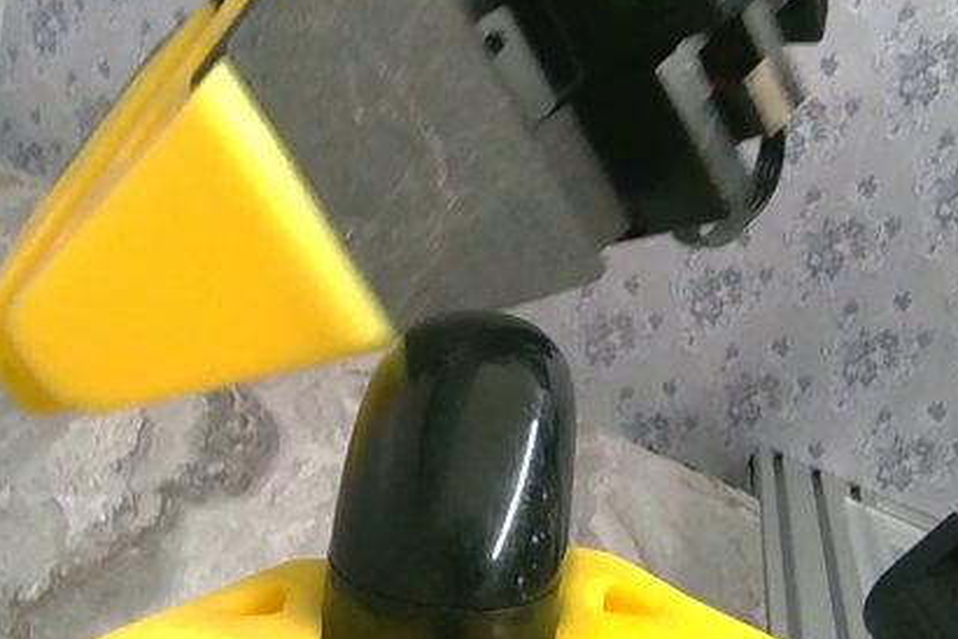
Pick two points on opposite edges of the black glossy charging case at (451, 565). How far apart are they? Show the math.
Physical size ≈ 1.8 cm
Opposite edges: (330, 551), (561, 578)
Apparent size = √((561 − 330)² + (578 − 551)²) = 233 px
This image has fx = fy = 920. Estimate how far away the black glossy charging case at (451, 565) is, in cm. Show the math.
Depth = focal length × physical size ÷ apparent size = 920 × 1.8 ÷ 233 = 7.1 cm
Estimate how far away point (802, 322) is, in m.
0.642
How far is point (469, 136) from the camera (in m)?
0.104
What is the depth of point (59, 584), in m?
0.386
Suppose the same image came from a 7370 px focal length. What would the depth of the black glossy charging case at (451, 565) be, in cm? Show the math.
Depth = focal length × physical size ÷ apparent size = 7370 × 1.8 ÷ 233 = 56.9 cm
